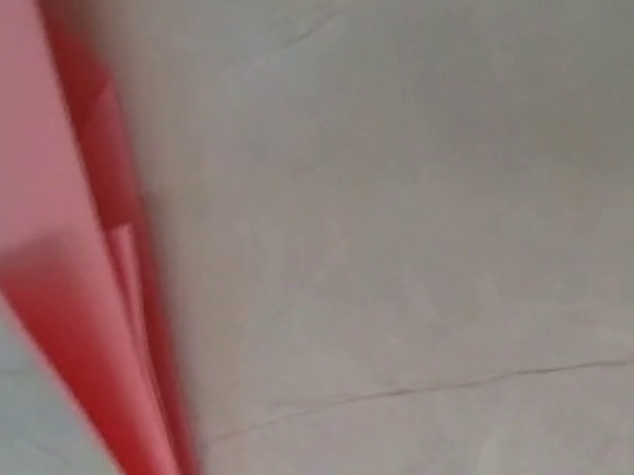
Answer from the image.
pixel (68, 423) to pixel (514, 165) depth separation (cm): 10
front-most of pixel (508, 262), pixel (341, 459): pixel (508, 262)
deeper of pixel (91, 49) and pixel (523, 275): pixel (91, 49)
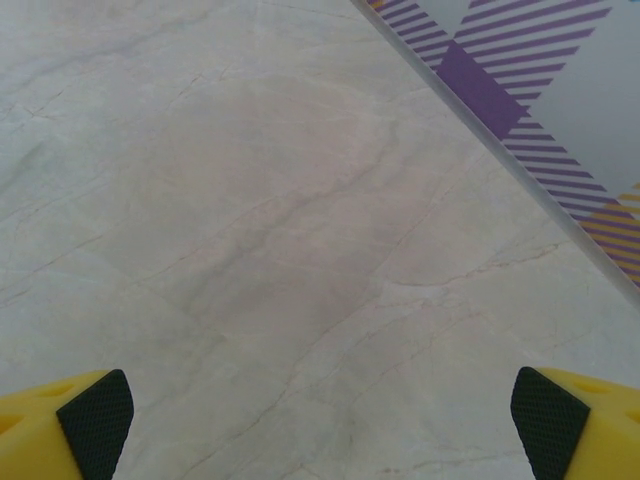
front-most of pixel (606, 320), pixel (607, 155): pixel (606, 320)
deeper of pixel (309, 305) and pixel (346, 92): pixel (346, 92)
